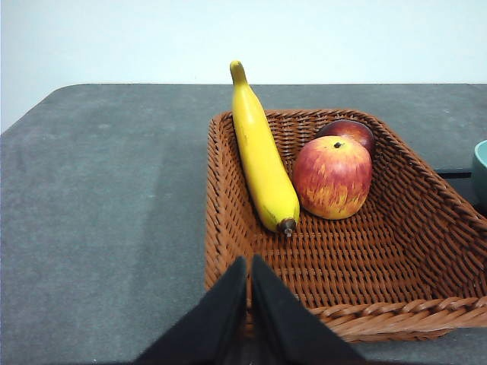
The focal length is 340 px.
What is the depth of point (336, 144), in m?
0.307
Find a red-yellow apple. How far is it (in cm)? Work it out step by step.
Position in the image: (332, 177)
Edges: (332, 136), (332, 218)
Span in pixels = 218 − 136 = 82 px
Real span ≈ 7.5 cm
Depth = focal length × real span / span in pixels = 340 × 7.5 / 82 = 31.1 cm
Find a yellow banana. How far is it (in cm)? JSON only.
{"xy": [262, 160], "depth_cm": 32.8}
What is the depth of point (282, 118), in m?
0.422
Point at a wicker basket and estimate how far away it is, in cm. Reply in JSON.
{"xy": [426, 229], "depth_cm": 27.8}
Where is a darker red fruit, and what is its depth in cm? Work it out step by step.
Position in the image: (350, 131)
Edges: (325, 125), (374, 141)
Span in pixels = √((374 − 325)² + (141 − 125)²) = 52 px
Real span ≈ 5.2 cm
Depth = focal length × real span / span in pixels = 340 × 5.2 / 52 = 34.0 cm
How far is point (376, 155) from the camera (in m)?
0.366
